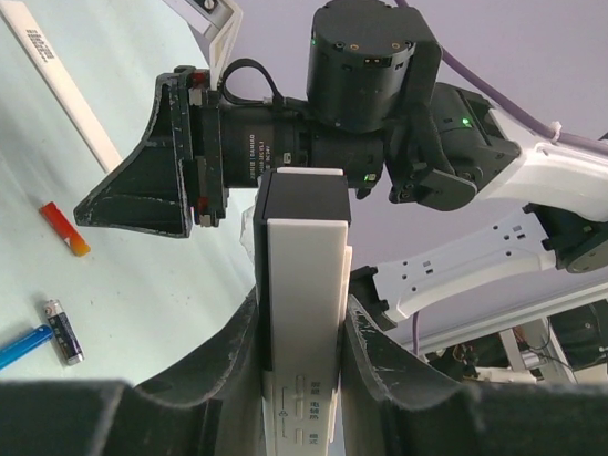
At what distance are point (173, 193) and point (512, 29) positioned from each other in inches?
26.22

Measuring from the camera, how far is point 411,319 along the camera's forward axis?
0.84 meters

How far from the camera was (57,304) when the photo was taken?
0.893ft

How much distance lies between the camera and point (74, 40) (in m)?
0.41

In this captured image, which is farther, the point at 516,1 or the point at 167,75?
the point at 516,1

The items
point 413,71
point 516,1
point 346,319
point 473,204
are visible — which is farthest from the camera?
point 473,204

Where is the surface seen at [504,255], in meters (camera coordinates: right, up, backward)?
(0.216, -0.029, -0.461)

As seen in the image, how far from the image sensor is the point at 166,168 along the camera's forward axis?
271 millimetres

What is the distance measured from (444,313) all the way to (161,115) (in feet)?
2.44

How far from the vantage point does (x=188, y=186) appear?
0.27 m

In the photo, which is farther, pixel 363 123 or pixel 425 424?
pixel 363 123

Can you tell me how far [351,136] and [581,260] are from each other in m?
0.31

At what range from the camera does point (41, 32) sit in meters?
0.37

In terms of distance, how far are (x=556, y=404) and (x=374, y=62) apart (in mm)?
213

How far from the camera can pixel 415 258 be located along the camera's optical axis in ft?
1.68

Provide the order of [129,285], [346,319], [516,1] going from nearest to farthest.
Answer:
[346,319] < [129,285] < [516,1]

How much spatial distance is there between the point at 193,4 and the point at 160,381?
0.23m

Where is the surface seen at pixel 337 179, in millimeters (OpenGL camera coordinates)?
(9, 13, -116)

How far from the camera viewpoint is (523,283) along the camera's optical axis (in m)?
0.81

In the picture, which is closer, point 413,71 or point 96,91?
point 413,71

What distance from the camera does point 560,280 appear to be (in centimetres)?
80.2

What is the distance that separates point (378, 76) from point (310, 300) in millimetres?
159

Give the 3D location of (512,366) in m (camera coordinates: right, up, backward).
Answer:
(0.482, -0.322, -0.984)
